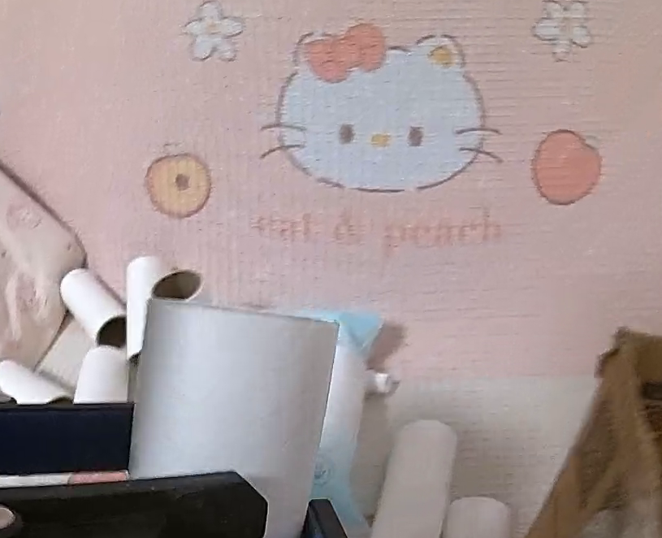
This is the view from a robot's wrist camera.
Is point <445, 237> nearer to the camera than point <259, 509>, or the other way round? point <259, 509>
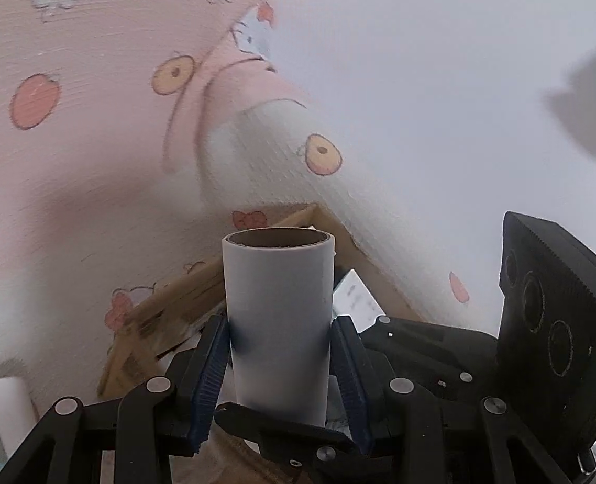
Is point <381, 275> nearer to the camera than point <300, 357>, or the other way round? point <300, 357>
